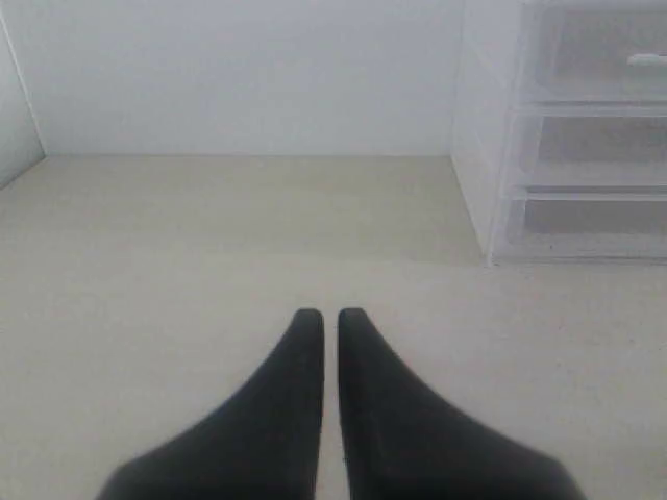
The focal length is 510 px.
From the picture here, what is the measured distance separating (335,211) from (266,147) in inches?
7.36

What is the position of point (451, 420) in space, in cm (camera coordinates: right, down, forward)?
(1.6, 2.6, 7.0)

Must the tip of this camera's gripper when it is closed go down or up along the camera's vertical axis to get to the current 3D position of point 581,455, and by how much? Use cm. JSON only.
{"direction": "down", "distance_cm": 10.2}

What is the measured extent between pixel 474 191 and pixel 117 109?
476mm

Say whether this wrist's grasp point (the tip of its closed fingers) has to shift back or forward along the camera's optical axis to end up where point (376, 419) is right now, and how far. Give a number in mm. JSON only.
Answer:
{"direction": "back", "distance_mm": 50}

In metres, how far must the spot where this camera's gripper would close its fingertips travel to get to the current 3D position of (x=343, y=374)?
0.021

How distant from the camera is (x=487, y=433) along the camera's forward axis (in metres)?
0.066

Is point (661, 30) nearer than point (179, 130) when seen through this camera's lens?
Yes

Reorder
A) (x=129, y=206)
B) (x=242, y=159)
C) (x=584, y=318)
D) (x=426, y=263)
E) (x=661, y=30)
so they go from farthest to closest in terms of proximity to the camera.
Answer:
(x=242, y=159)
(x=129, y=206)
(x=426, y=263)
(x=584, y=318)
(x=661, y=30)

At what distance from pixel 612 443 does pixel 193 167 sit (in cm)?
55.1

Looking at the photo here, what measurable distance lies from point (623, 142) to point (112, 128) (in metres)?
0.608

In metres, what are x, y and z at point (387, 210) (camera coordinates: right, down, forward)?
(0.061, -0.017, 0.562)

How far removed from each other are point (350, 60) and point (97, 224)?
34.8 cm

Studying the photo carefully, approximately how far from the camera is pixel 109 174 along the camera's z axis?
665 millimetres

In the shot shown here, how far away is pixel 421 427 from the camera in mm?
67

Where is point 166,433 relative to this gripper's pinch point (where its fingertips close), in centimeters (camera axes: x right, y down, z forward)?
(-10.5, 9.8, 20.4)

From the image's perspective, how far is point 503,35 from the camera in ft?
1.381

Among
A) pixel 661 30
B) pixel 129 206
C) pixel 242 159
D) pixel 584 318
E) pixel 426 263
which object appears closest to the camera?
pixel 661 30

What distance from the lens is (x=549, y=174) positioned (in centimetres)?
43.1

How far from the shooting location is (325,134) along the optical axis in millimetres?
681

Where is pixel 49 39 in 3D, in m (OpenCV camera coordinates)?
(-0.351, -0.234, 0.645)

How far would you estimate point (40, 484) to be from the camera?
29.6 cm

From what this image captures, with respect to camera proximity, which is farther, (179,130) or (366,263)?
(179,130)

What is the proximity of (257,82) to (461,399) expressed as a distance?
1.531 ft

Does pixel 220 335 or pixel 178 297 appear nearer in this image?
pixel 220 335

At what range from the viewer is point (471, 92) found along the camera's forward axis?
1.790ft

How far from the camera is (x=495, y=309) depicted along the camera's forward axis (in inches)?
16.38
